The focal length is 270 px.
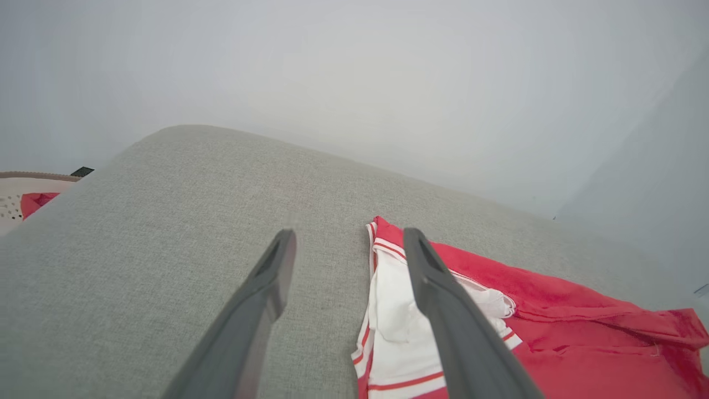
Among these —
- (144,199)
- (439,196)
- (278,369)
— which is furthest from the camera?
(439,196)

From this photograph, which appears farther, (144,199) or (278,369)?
(144,199)

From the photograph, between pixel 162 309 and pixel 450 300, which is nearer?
pixel 450 300

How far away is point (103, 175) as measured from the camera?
31.4 centimetres

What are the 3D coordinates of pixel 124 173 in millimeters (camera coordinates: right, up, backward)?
(-279, 21, -322)

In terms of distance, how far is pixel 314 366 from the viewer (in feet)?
0.676

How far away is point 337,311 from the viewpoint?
0.238m

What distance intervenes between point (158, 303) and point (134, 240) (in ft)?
0.253

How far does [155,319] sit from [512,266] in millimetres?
363

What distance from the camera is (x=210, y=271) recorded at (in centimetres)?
24.2

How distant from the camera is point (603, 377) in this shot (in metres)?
0.243

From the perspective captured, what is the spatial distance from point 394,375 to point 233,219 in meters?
0.213

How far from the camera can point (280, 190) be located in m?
0.341

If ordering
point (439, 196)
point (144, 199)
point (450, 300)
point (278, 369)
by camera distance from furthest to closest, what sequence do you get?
point (439, 196) > point (144, 199) > point (278, 369) > point (450, 300)

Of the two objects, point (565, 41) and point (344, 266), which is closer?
point (344, 266)

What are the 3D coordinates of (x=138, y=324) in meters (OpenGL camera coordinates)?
(-0.165, -0.103, -0.200)

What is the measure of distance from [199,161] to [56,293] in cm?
20.1

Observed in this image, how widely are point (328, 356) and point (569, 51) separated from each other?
68.2 centimetres

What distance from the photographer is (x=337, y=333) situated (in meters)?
0.226

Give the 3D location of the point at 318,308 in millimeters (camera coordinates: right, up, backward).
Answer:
(-31, -104, -237)

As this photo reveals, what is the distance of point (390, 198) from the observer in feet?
1.230

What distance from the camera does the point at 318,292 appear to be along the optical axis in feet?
0.813

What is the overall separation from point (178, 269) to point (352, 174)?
24.4cm
